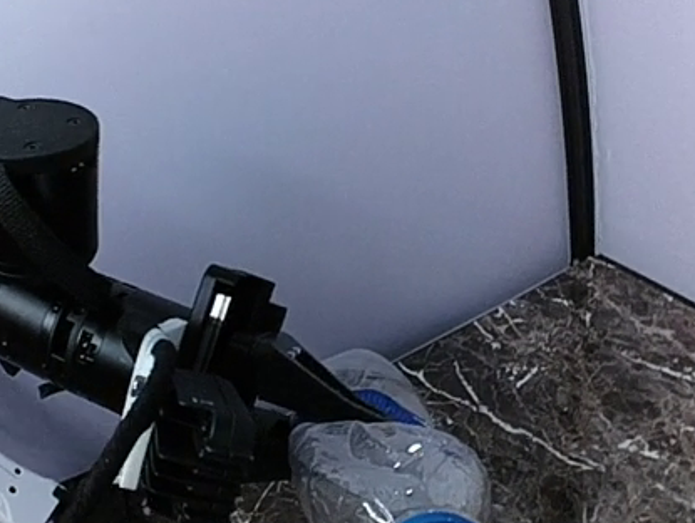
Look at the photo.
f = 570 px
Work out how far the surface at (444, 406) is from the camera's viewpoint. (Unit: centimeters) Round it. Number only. 62
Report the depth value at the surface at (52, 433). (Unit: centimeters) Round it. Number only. 60
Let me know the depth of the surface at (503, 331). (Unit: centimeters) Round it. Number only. 71
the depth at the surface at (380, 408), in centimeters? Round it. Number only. 24
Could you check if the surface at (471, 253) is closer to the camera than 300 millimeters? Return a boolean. False
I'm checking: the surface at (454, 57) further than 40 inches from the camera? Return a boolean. False
